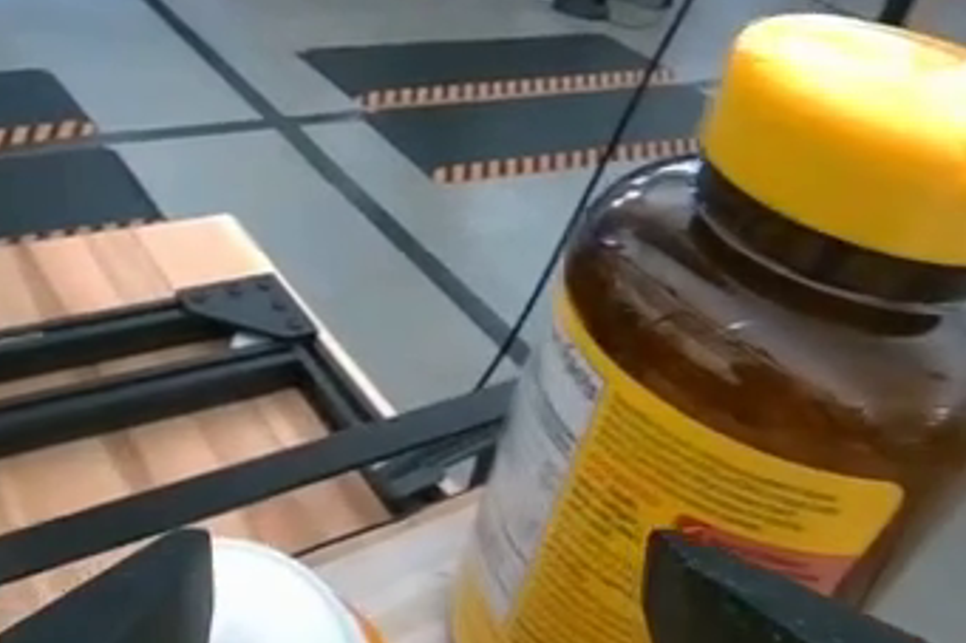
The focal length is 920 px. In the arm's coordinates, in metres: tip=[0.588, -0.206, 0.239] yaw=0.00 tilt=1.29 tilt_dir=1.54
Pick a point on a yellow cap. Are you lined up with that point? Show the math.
Yellow cap: at (899, 140)
Spot straight below the gripper: below the image
Error right in the image ≈ 0.051 m
Error up in the image ≈ 0.032 m
Image right, in the arm's axes = (cos(yaw), sin(yaw)) = (cos(0.00), sin(0.00)) = (1.000, 0.000)
Image up, in the arm's axes = (-sin(yaw), cos(yaw)) = (0.000, 1.000)
Move = error right × image right + error up × image up = 0.051 × (1.000, 0.000) + 0.032 × (0.000, 1.000) = (0.051, 0.032) m
New position = tip + move = (0.588, -0.206) + (0.051, 0.032) = (0.639, -0.174) m
Distance to move = √(0.051² + 0.032²) = 0.060 m
Lined up (within 0.02 m)? 0.060 ≥ 0.02, so no
